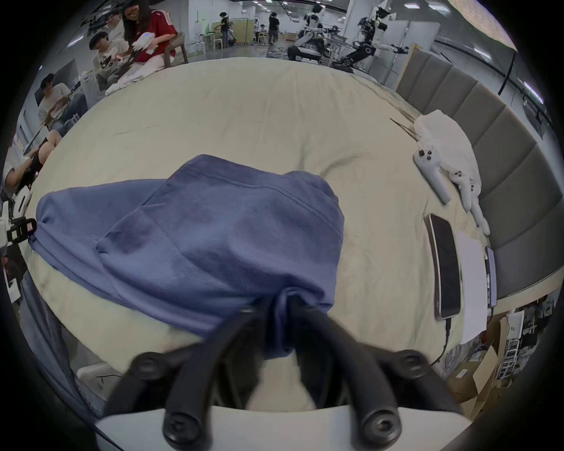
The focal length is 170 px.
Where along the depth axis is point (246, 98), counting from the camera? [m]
0.282 meters.
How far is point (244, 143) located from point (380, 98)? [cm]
60.7 centimeters.
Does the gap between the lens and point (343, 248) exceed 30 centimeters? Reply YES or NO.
NO.
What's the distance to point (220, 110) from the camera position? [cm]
25.1 centimeters.
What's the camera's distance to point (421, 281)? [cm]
15.5 centimeters.
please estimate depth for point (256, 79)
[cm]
34.8 centimeters.
